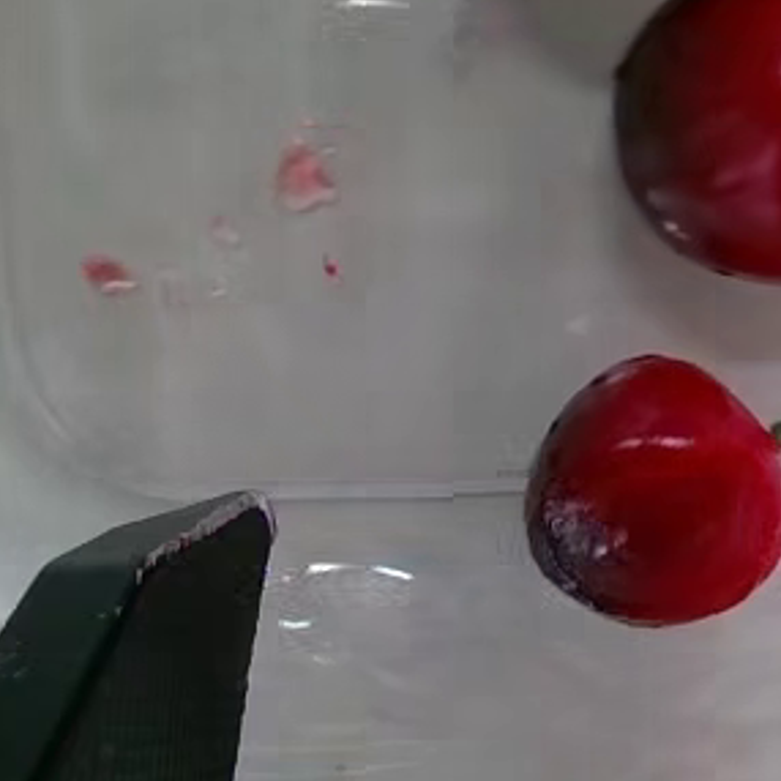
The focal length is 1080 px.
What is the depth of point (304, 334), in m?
0.121
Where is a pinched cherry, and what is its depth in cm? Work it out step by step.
Pixel: (659, 490)
Opposite edges: (562, 413), (752, 590)
Size in the image = sqrt((752 - 562)^2 + (590 - 413)^2) = 260 px
Real size: about 2.6 cm
Distance = focal length * real size / size in the image = 1080 * 2.6 / 260 = 10.8 cm
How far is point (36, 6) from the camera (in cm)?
10.8
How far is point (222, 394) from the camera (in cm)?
12.2
